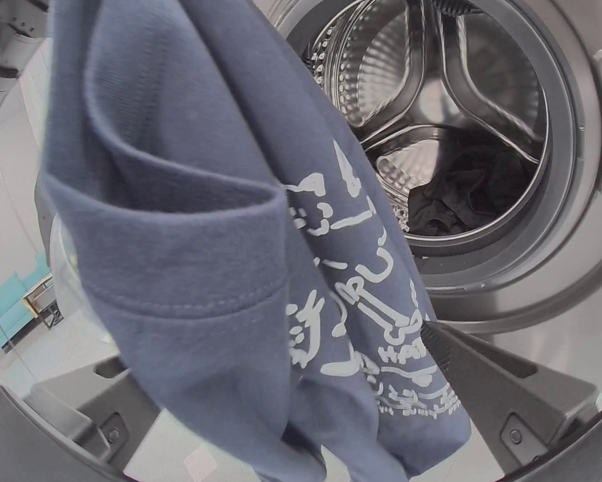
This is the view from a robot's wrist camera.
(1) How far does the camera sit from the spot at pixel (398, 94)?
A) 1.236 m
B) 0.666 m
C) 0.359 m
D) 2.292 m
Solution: C
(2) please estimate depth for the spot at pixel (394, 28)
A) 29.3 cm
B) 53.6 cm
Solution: A
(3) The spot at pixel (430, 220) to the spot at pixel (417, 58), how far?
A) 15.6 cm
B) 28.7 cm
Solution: B
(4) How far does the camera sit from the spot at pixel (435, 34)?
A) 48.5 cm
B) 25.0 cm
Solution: B
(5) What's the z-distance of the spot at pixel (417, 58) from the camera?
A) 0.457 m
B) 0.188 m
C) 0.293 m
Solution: C
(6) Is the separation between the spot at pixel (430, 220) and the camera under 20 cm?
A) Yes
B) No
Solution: B
